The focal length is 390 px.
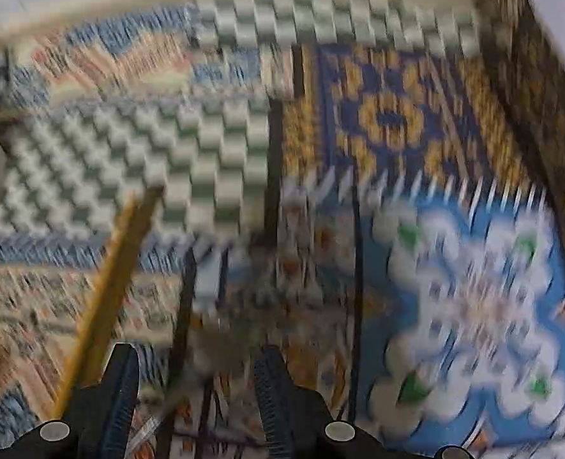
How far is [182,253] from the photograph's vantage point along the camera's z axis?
0.655ft

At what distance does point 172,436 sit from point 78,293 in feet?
0.31

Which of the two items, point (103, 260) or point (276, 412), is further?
point (103, 260)

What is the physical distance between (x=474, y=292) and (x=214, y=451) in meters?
0.15

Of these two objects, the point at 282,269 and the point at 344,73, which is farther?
the point at 344,73

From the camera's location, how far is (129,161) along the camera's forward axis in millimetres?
227

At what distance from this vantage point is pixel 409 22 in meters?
0.27

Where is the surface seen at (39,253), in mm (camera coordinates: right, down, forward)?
(-143, 12, 201)

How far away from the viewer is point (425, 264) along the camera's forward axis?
19.1 centimetres

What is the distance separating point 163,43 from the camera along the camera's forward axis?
10.55 inches

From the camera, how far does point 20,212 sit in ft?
0.71

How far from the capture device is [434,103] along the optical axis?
9.53 inches

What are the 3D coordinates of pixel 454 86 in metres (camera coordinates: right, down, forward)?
(0.128, -0.102, 0.251)

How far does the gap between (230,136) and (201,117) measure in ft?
0.09

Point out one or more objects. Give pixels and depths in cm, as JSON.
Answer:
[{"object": "yellow chopsticks", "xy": [108, 299], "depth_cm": 18.8}, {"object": "blurred silvery utensil", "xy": [210, 343], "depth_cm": 17.9}]

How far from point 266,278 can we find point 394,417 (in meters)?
0.09

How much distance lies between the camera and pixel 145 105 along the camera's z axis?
0.25 meters

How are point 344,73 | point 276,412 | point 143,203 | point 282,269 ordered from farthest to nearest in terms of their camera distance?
point 344,73
point 143,203
point 282,269
point 276,412
